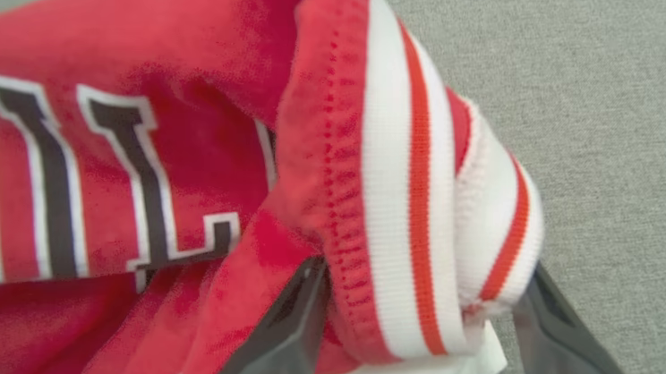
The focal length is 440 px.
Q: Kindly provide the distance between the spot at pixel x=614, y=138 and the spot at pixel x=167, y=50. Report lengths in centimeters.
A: around 16.5 centimetres
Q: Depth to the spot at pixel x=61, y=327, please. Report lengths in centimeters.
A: around 13.2 centimetres
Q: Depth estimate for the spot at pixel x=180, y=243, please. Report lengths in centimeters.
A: around 12.2 centimetres
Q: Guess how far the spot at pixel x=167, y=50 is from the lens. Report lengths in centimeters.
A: around 9.8 centimetres
